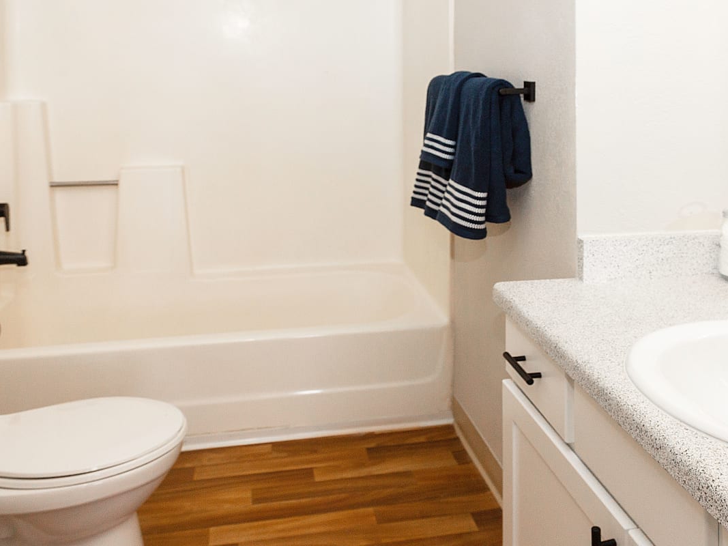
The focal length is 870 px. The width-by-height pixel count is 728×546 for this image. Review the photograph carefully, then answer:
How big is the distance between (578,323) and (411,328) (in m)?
1.54

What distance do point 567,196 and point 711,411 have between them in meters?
0.65

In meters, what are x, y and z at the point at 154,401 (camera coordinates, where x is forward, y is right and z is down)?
(2.16, -0.51, 0.31)

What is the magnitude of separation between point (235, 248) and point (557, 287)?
215 cm

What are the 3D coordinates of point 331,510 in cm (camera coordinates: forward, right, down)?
(241, -9, 66)

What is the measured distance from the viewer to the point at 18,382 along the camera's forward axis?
106 inches

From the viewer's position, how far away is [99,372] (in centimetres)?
274

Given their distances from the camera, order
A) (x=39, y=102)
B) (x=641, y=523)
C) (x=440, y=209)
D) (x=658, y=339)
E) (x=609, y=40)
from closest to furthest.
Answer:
(x=641, y=523) < (x=658, y=339) < (x=609, y=40) < (x=440, y=209) < (x=39, y=102)

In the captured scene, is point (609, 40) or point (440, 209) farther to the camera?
point (440, 209)

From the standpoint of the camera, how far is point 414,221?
3408mm

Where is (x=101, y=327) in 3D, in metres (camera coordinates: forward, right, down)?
(3.38, -1.00, 0.21)

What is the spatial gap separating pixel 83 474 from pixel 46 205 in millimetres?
1787

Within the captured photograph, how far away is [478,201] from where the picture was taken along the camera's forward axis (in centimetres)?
196

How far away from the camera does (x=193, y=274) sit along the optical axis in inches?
137

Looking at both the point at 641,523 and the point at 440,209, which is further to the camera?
the point at 440,209

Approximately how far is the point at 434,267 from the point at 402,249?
584mm

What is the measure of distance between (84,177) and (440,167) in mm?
1754

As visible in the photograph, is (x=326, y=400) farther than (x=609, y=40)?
Yes

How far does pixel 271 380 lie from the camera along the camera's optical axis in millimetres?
2827

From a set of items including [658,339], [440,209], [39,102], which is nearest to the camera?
[658,339]

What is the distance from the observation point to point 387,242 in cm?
367

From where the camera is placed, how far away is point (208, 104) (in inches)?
135

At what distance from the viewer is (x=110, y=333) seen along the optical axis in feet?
11.1
